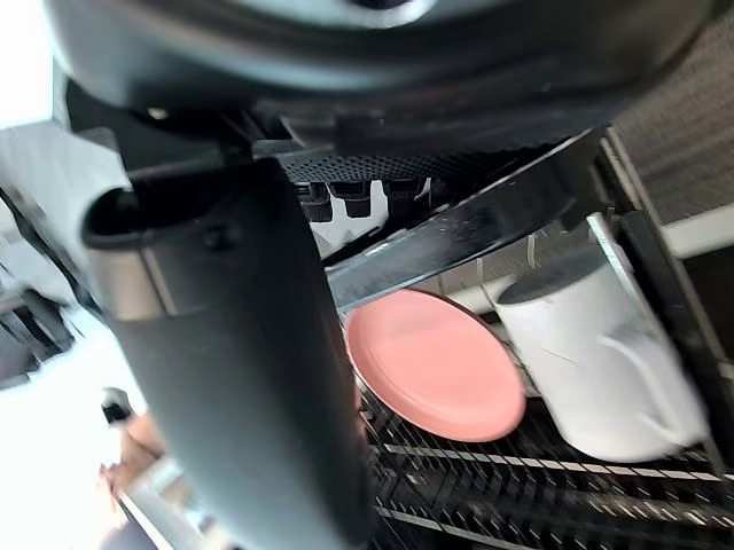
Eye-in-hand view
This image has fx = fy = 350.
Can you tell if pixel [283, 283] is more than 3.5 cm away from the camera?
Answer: Yep
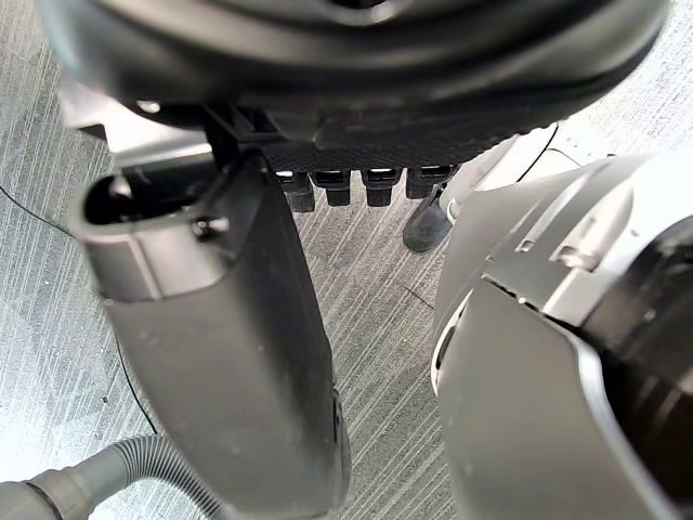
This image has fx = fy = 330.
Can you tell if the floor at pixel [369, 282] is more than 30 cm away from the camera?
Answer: Yep
